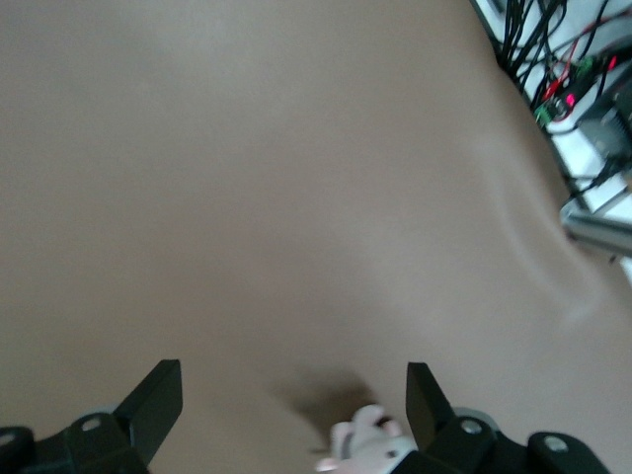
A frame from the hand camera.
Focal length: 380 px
The surface at 588,113 lies at roughly 22.1 inches from the camera.
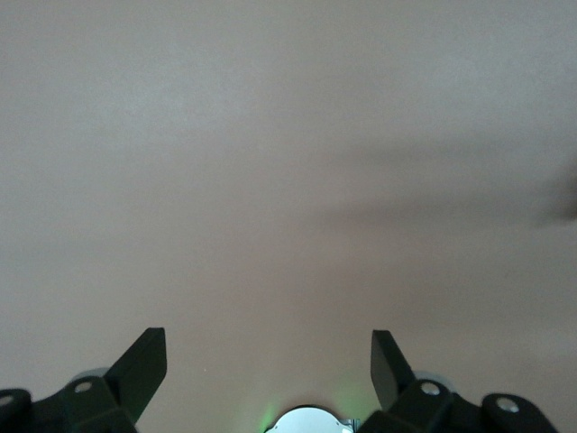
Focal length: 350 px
The surface at 556,345 lies at roughly 25.3 inches from the camera.
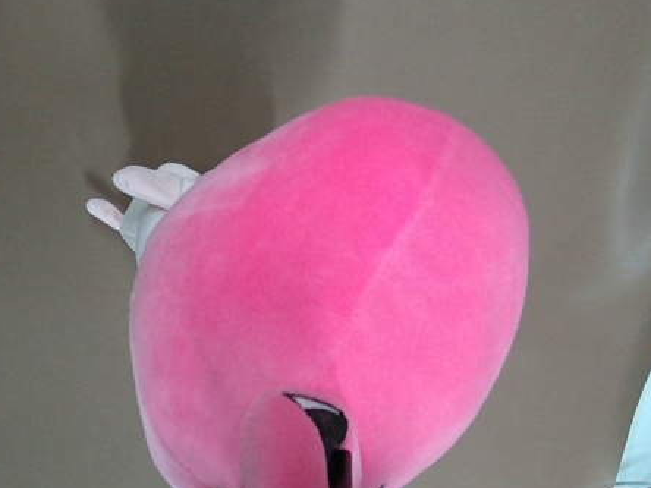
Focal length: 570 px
The surface at 263,115 lies at roughly 19.9 inches from the camera.
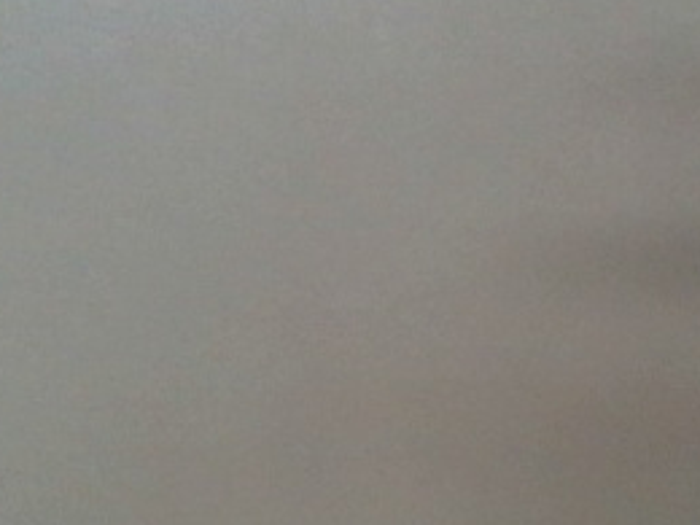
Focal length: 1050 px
The surface at 631,109 lies at roughly 22.3 inches from the camera.
